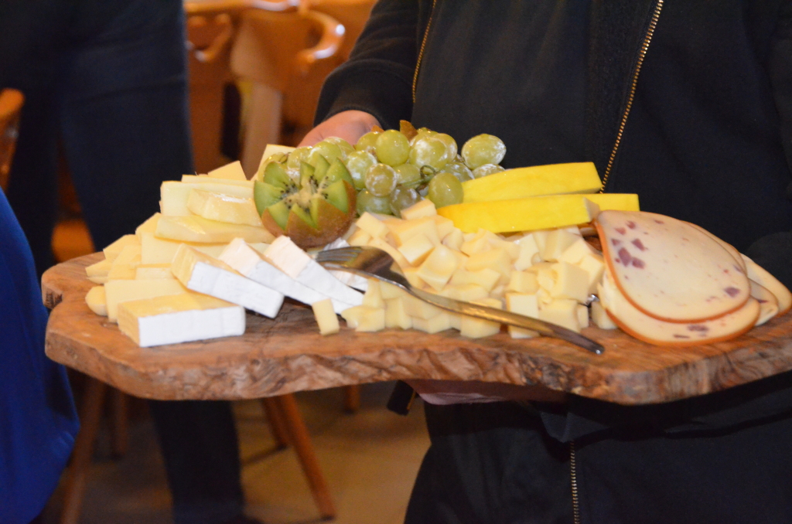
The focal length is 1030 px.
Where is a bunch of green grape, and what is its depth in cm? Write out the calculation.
Location: (407, 165)
Edges: (287, 167), (499, 165)
Span in the image = √((499 − 287)² + (167 − 165)²) = 212 px
Real span ≈ 11.2 cm
Distance from the camera = focal length × real span / span in the image = 1030 × 11.2 / 212 = 54.4 cm
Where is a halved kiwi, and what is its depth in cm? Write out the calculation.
Location: (306, 201)
Edges: (254, 199), (355, 203)
Span in the image = √((355 − 254)² + (203 − 199)²) = 101 px
Real span ≈ 5.1 cm
Distance from the camera = focal length × real span / span in the image = 1030 × 5.1 / 101 = 52.0 cm
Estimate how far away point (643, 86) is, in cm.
54.0
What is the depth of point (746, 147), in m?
0.512
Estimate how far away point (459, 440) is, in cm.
60.6
